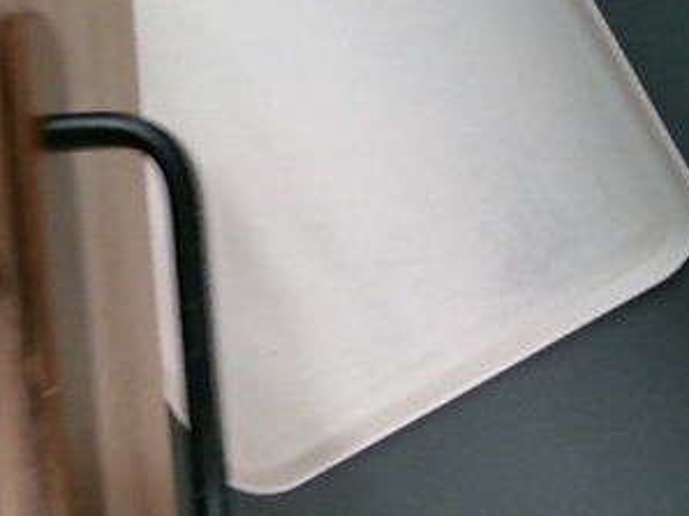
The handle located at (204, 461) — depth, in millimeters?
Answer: 201 millimeters
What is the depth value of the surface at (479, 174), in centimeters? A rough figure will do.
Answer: 44 centimeters
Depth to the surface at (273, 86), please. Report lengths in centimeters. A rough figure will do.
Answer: 44 centimeters
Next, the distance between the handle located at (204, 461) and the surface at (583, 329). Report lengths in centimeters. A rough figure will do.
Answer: 28 centimeters
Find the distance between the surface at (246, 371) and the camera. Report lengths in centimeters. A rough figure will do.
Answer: 45 centimeters
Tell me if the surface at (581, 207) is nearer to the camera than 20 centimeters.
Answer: no
